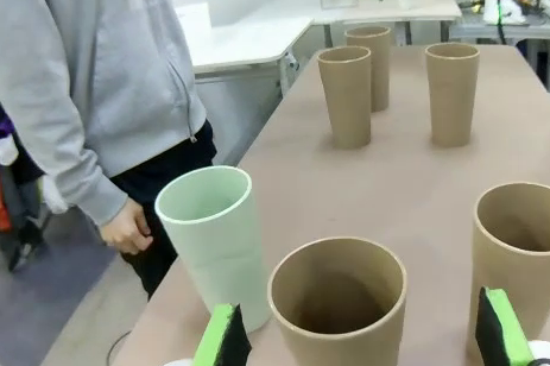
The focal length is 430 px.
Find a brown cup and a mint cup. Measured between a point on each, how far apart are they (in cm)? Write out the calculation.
Brown cup: at (337, 291), depth ~ 30.7 cm
Mint cup: at (235, 271), depth ~ 38.0 cm
Gap in the image plane ~ 8.9 cm
Depth gap = 38.0 - 30.7 = 7.3 cm
Straight-line distance = sqrt(gap in the image plane**2 + depth gap**2) = sqrt(8.9**2 + 7.3**2) = 11.5 cm
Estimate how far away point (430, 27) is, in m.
3.601
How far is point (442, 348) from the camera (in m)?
0.377
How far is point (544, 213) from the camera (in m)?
0.324
